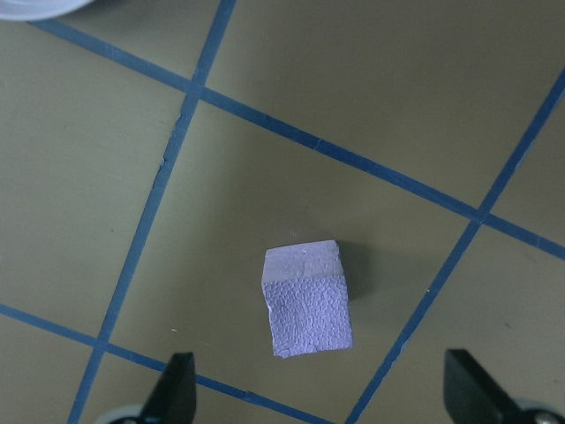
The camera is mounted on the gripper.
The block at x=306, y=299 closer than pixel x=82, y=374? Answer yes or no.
yes

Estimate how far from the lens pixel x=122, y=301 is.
about 34.5 cm

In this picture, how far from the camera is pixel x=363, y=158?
about 30.8 cm

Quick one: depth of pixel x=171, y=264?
about 33.5 cm

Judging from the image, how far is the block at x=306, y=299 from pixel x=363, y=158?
about 11.4 cm

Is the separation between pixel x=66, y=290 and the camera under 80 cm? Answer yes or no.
yes

